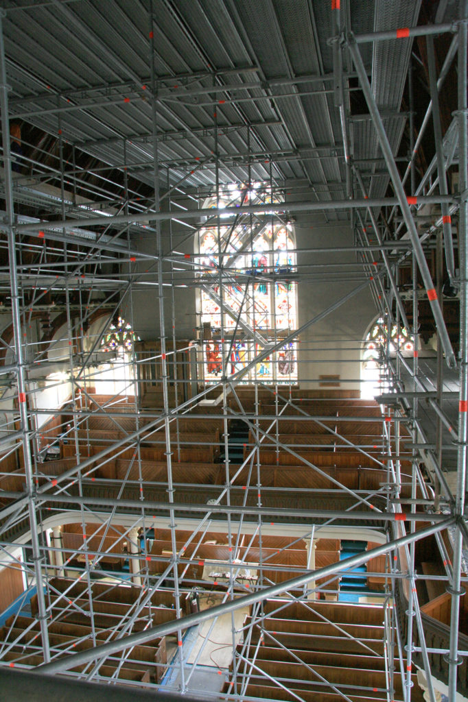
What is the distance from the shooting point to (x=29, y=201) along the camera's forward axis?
7.32 m

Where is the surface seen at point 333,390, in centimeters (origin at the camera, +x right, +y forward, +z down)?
(246, 1191, 97)

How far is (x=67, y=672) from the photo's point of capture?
5.92 m

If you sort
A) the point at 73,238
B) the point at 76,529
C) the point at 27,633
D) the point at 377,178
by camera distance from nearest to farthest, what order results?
the point at 73,238 → the point at 377,178 → the point at 27,633 → the point at 76,529

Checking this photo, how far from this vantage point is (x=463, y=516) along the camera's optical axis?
2.50 meters

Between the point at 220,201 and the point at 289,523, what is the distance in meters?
7.77

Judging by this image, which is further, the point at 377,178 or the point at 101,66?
the point at 377,178

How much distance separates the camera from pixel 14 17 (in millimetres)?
3875

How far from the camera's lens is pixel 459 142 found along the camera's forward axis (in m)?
2.33

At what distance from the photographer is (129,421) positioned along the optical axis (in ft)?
36.3

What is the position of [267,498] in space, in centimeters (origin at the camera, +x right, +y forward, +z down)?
(56, 810, 248)

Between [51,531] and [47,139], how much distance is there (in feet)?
27.2

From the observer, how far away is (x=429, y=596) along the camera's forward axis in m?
6.58

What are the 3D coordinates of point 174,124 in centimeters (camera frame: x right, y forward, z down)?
(-74, 606, -284)

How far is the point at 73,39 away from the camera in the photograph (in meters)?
4.10

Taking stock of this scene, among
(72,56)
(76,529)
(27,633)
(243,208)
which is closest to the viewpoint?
(243,208)

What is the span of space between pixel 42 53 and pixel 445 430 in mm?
4899

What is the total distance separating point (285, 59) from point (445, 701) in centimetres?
735

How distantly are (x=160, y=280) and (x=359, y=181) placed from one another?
2.33 metres

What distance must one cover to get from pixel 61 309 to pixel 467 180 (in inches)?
448

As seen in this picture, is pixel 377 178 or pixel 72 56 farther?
pixel 377 178

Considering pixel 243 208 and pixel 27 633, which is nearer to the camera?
pixel 243 208

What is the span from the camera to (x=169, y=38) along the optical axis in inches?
163
